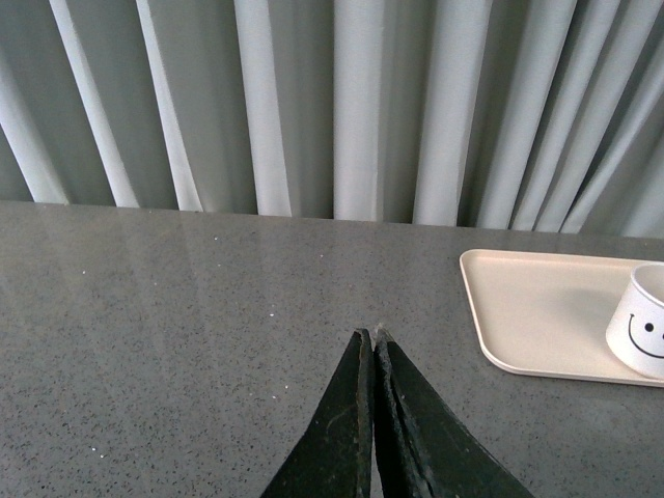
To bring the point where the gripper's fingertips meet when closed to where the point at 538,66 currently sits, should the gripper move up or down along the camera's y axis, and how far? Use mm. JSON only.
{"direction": "up", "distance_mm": 258}

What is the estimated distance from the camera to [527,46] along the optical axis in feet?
1.690

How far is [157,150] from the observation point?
0.689m

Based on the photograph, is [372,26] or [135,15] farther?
[135,15]

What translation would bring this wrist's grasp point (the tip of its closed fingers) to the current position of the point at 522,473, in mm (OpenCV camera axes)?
(141, 149, 219)

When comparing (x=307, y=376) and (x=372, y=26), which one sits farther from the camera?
(x=372, y=26)

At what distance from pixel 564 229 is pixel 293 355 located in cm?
49.8

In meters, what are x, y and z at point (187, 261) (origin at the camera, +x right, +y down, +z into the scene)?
(-0.202, 0.009, 0.581)

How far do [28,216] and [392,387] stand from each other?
32.56 inches

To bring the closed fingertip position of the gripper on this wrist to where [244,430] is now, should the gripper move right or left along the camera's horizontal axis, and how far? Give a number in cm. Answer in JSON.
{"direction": "left", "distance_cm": 8.3}

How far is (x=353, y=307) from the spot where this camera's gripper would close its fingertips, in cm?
39.4

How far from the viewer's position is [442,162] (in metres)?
0.623

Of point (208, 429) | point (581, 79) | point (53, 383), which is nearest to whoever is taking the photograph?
point (208, 429)

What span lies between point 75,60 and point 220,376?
492 mm

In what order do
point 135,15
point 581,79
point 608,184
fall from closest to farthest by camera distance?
point 581,79
point 135,15
point 608,184

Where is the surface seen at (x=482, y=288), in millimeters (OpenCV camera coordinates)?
(192, 43, 524)

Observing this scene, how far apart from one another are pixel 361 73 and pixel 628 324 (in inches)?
16.79

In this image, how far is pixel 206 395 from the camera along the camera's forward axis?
0.382 metres

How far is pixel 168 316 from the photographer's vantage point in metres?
0.479

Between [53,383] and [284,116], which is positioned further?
[284,116]

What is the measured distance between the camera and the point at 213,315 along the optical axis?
0.480 metres

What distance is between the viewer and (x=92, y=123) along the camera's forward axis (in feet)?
2.079

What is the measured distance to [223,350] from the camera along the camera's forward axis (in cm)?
43.2

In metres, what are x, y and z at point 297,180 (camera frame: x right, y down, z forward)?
(-0.055, -0.122, 0.673)

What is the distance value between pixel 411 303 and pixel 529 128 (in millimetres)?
297

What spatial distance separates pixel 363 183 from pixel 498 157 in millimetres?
204

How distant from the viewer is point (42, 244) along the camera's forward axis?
2.053 feet
